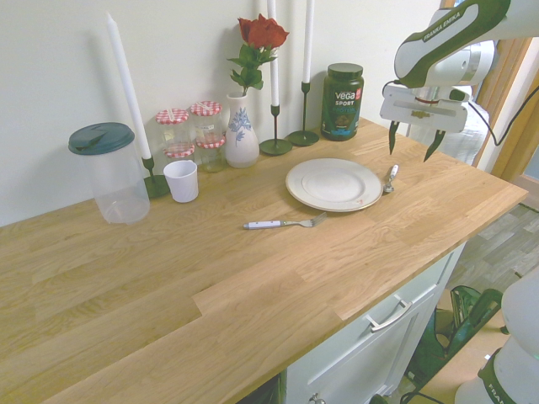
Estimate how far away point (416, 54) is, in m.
0.58
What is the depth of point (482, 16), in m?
0.45
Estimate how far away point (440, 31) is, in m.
0.53
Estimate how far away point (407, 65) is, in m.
0.61
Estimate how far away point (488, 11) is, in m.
0.44
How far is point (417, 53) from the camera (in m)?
0.58
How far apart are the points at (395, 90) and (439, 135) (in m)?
0.15
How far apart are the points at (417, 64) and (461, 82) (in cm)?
11.1
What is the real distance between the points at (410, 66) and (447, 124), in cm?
24.2
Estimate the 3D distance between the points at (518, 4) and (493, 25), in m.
0.03
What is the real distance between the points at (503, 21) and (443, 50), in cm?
9.4
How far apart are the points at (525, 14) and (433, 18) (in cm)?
28.0
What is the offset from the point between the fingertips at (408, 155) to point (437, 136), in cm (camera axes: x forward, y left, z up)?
-7.1, -4.0, 3.5
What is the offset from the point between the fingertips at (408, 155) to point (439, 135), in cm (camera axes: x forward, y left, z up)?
-7.5, -4.2, 3.8
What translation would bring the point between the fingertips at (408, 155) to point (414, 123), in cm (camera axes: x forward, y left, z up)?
-7.2, 1.6, 6.8
